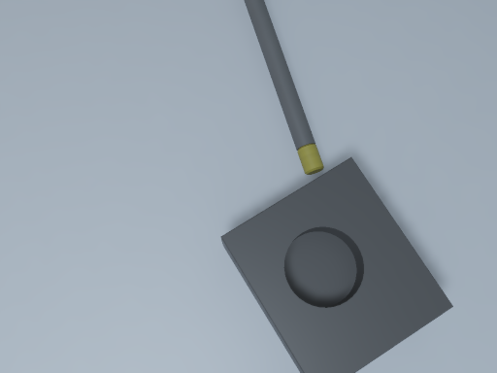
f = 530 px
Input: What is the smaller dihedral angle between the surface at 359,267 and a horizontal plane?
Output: 87 degrees
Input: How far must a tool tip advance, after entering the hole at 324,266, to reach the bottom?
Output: 16 mm
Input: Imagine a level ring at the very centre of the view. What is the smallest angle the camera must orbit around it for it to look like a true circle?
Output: 13 degrees
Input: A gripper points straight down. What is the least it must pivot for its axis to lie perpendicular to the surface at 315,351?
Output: 0 degrees
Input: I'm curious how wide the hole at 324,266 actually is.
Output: 37 mm
